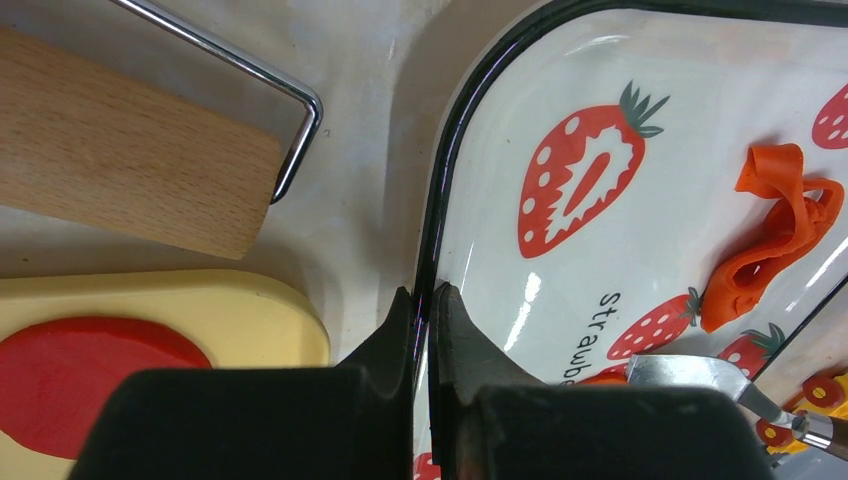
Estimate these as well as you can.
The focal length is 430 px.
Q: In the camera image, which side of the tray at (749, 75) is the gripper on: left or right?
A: left
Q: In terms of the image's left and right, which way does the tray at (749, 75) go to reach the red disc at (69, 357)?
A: left
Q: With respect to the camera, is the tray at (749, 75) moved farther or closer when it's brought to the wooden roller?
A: closer
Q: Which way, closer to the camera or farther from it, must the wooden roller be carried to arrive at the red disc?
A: farther
